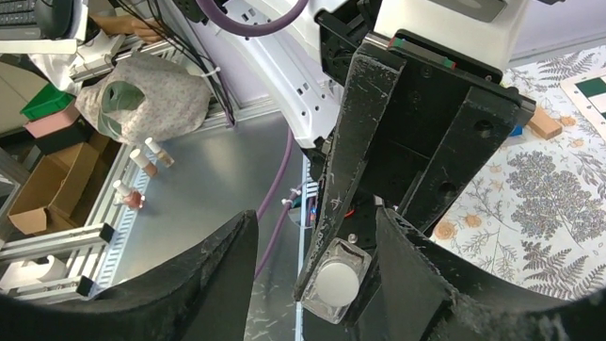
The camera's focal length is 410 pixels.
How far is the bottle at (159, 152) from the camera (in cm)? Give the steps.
Physical size ≈ 6.9 cm
Endpoints: (146, 139), (171, 164)
Size in pixels = sqrt((171 - 146)^2 + (164 - 139)^2) = 35 px
Depth = focal length * physical size / size in pixels = 410 * 6.9 / 35 = 80.8 cm
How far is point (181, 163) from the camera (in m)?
0.831
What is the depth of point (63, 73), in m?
1.345
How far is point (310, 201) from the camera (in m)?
0.654
